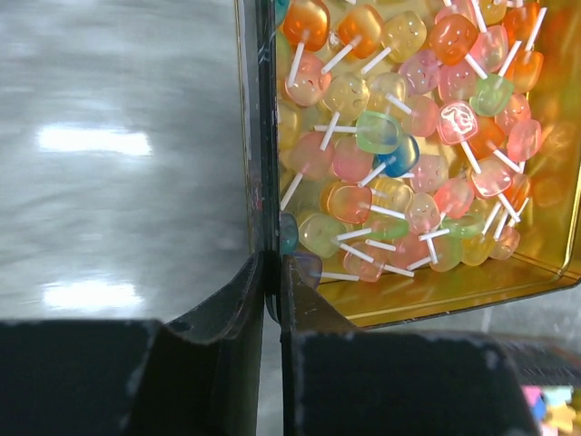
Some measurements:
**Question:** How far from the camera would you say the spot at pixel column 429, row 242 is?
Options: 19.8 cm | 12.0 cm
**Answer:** 19.8 cm

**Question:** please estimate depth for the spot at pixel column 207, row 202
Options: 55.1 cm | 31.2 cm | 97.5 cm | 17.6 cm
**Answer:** 17.6 cm

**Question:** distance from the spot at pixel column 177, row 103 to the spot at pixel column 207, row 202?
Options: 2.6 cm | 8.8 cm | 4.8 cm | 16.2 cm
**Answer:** 4.8 cm

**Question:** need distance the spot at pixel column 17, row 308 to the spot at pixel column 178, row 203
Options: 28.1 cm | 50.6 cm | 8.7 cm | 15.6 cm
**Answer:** 8.7 cm

